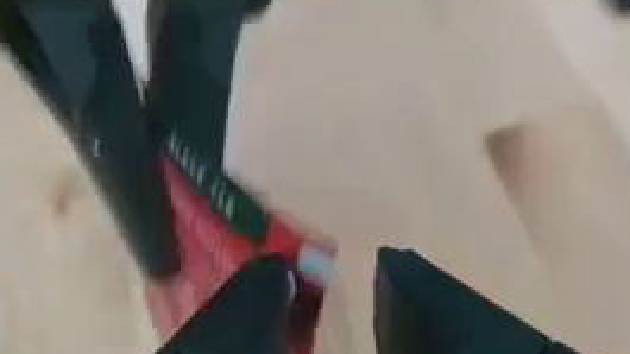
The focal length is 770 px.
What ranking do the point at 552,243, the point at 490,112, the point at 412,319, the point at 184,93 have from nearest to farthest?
1. the point at 412,319
2. the point at 184,93
3. the point at 552,243
4. the point at 490,112

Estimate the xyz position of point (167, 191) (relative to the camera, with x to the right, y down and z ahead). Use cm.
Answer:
(-2.8, 0.3, 14.3)

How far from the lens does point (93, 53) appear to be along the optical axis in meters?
0.141

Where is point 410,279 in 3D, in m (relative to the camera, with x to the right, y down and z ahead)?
(0.011, 0.012, 0.095)

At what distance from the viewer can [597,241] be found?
26.8 cm

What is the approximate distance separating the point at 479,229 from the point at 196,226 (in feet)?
0.514

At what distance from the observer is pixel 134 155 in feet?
0.462

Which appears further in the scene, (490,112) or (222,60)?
(490,112)

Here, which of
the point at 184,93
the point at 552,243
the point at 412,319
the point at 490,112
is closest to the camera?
the point at 412,319

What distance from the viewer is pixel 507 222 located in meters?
0.277

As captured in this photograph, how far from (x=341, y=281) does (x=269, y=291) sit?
0.185 meters

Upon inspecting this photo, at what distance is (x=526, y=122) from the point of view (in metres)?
0.298

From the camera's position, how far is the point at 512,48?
1.046 feet

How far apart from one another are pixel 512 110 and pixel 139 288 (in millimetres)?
157

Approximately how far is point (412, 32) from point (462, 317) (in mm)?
261

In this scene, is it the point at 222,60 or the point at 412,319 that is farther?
the point at 222,60

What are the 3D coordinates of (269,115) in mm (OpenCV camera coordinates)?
(-19, -26, 319)

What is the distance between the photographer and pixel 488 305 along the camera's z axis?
8.7 cm

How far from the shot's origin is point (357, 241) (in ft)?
0.924

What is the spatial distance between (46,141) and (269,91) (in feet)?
0.332

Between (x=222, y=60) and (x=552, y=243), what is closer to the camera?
(x=222, y=60)

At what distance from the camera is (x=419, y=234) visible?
279mm

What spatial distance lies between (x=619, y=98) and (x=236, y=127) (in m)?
0.148
